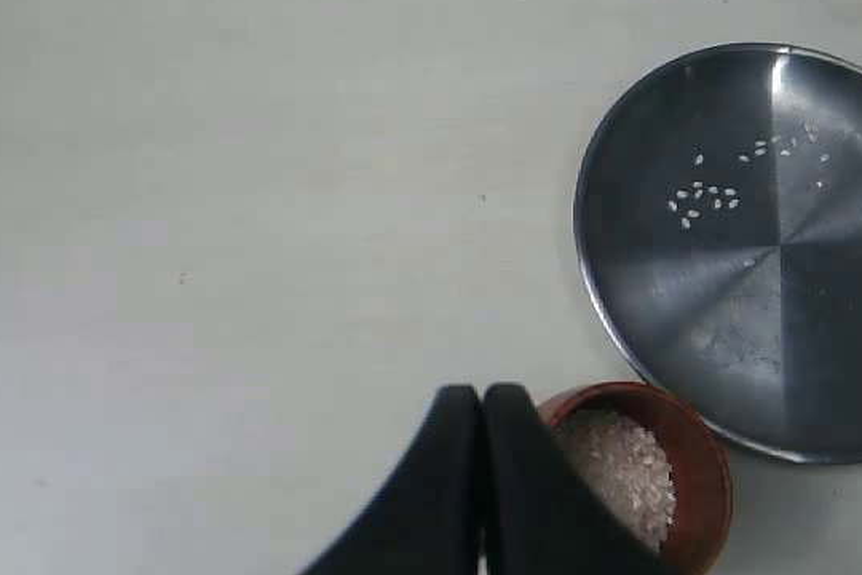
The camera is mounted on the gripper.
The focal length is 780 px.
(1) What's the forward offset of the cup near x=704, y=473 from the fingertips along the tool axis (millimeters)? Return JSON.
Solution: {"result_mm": 131}
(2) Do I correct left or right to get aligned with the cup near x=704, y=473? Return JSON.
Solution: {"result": "right"}
